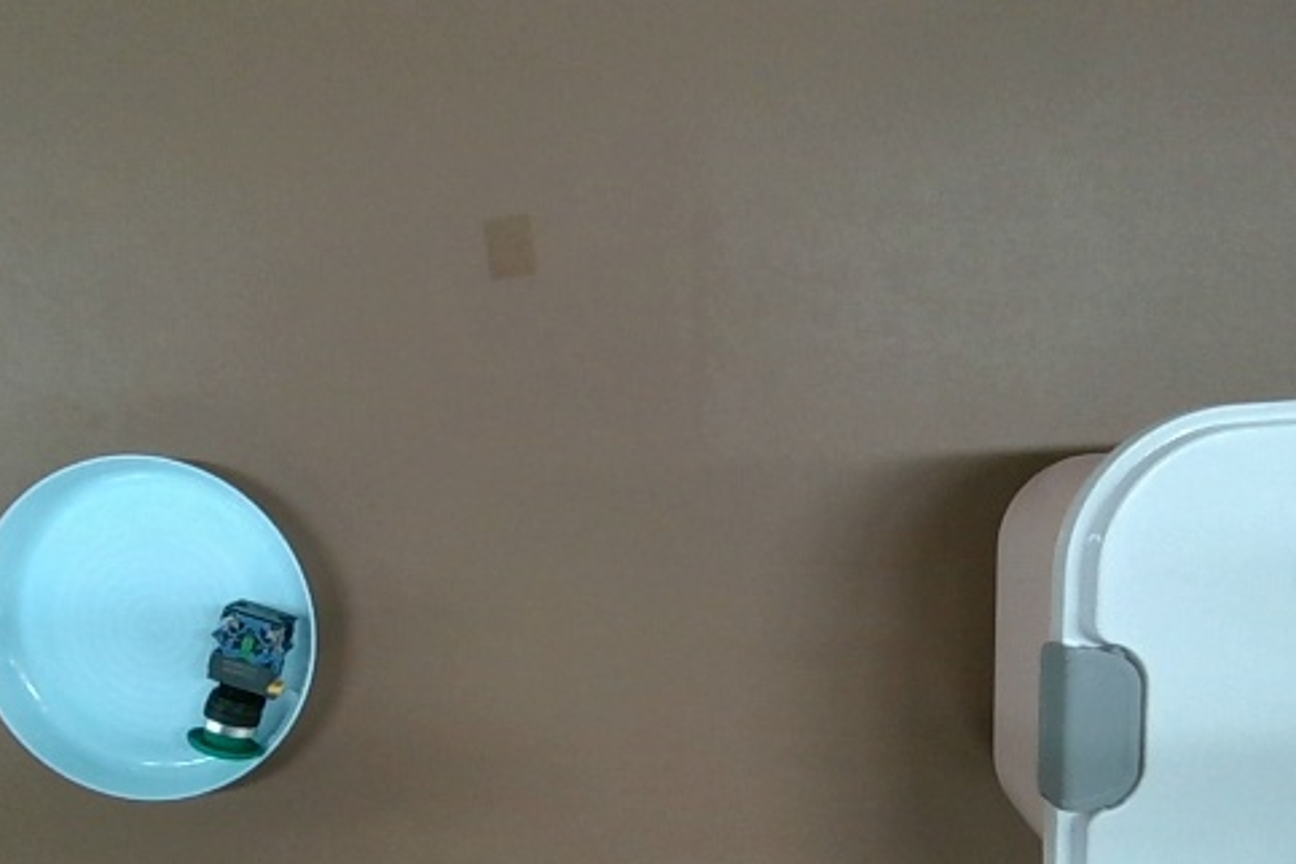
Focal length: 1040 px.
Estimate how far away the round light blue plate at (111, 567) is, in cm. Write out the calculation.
True size ≈ 18.3 cm
Edges: (142, 457), (142, 798)
Apparent size = 798 - 457 = 341 px
Distance = focal length × true size / apparent size = 1040 × 18.3 / 341 = 55.8 cm
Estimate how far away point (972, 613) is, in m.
0.543
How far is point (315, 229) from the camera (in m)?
0.527
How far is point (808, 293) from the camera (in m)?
0.522
